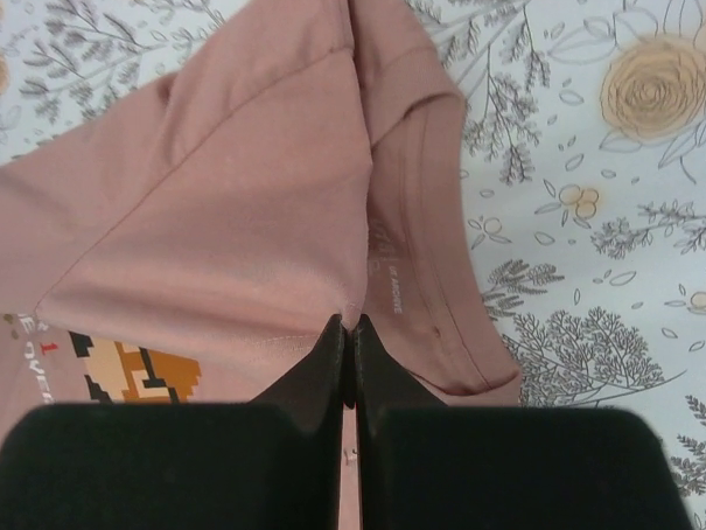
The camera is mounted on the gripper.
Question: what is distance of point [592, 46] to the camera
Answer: Approximately 7.5in.

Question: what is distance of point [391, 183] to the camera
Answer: Approximately 8.9in.

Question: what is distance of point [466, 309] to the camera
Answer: Approximately 9.1in.

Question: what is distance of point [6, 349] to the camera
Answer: Approximately 14.3in.

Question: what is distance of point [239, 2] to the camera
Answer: Approximately 9.4in.

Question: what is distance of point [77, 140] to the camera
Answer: Approximately 11.3in.

